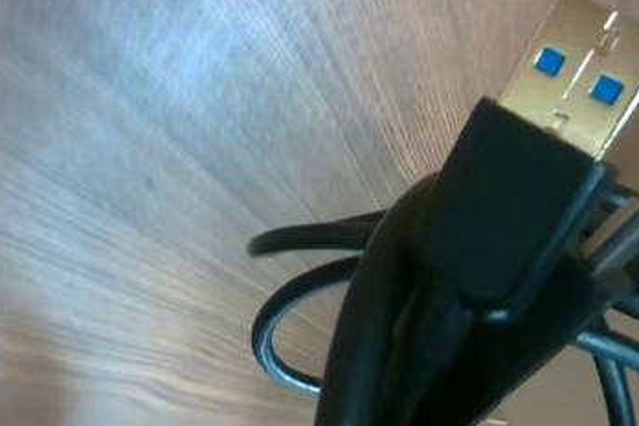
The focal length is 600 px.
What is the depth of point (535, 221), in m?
0.091
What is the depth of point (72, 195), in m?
0.250
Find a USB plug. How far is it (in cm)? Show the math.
Pixel: (595, 57)
Endpoints: (550, 134), (620, 16)
Span in the image = √((620 - 550)² + (134 - 16)²) = 137 px
Physical span ≈ 2.2 cm
Distance = focal length × physical span / span in the image = 600 × 2.2 / 137 = 9.6 cm
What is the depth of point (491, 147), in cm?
9.3
